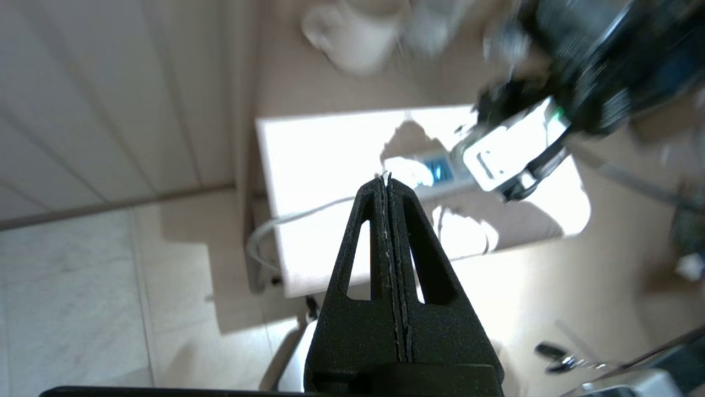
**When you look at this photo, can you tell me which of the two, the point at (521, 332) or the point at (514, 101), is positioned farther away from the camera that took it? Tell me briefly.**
That's the point at (521, 332).

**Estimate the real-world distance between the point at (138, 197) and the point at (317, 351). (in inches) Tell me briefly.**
About 37 in, straight-line.

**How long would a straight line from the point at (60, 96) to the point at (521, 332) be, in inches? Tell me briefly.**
It's about 56 in.

